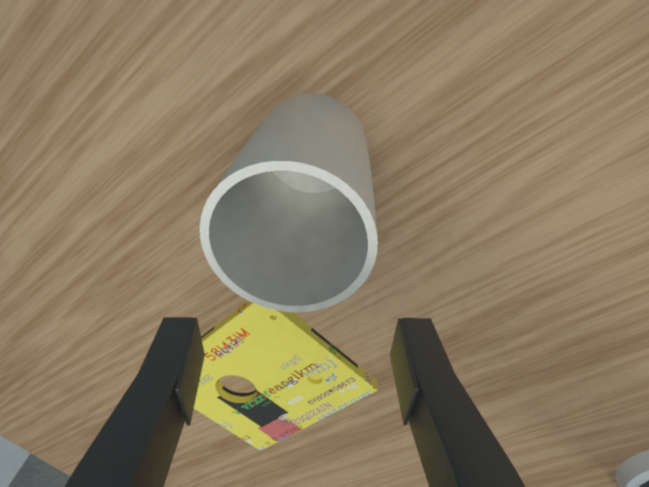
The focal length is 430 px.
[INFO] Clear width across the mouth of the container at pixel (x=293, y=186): 0.070 m
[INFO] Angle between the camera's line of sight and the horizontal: 57°
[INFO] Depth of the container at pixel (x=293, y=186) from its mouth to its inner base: 0.115 m
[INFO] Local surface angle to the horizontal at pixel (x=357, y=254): 90°
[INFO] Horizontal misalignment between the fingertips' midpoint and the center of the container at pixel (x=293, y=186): 0.011 m
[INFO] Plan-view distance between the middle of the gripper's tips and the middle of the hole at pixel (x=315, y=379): 0.217 m
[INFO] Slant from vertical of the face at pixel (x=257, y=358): 90°
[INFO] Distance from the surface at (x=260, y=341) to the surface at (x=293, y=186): 0.149 m
